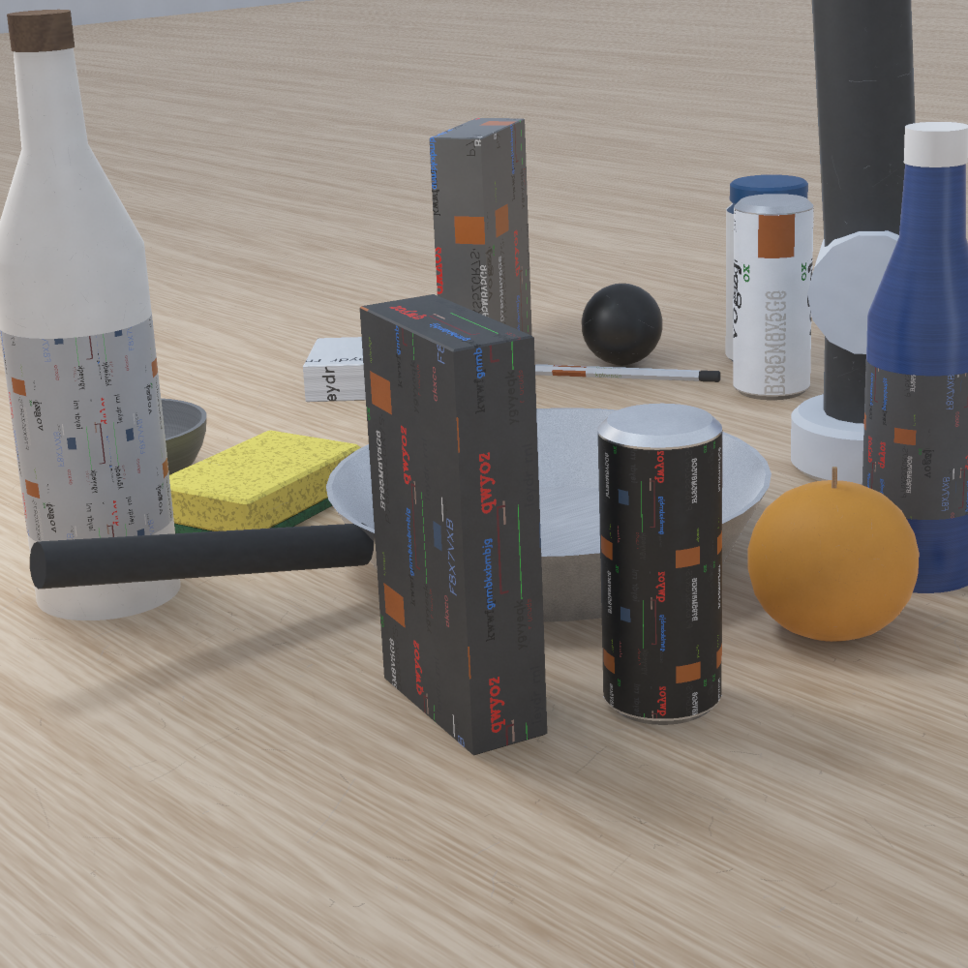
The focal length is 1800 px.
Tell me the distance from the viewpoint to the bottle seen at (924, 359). 87.3 cm
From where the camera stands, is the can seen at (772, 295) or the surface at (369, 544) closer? the surface at (369, 544)
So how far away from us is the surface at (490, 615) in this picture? 75.3 cm
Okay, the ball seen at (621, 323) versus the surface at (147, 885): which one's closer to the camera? the surface at (147, 885)
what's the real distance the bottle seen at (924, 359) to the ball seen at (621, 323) 44.2 cm
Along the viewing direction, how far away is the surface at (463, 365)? 71.3 cm
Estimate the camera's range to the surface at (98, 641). 90.0 cm
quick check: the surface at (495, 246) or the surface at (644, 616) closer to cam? the surface at (644, 616)
